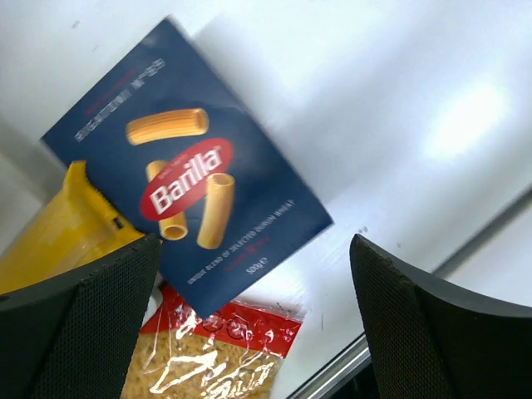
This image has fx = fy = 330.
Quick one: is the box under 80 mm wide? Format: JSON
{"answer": false}

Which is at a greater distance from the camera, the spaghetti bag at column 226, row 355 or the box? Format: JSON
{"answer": "spaghetti bag"}

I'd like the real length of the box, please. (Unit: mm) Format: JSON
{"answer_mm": 191}

